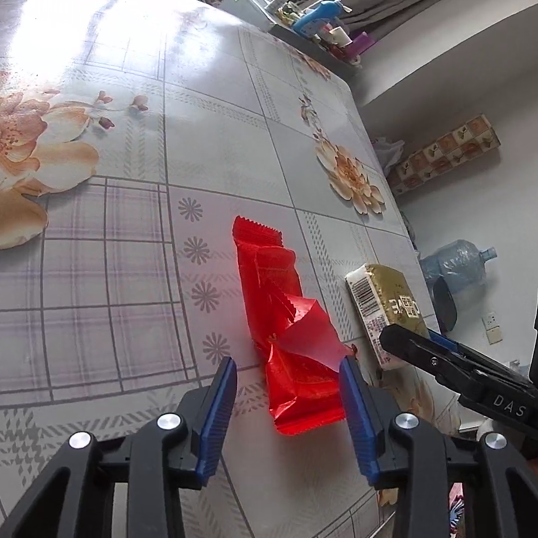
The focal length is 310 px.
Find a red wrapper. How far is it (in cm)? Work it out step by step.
Location: (294, 335)
Endpoints: (250, 329), (324, 311)
Size in the image = √((324 - 250)² + (329 - 311)²) = 76 px
True size ≈ 3.5 cm
Distance = focal length · true size / size in the image = 310 · 3.5 / 76 = 14.3 cm
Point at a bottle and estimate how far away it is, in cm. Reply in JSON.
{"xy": [457, 261], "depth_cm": 136.3}
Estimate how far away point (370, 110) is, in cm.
122.5
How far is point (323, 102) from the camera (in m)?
0.355
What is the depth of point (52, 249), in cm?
9.5
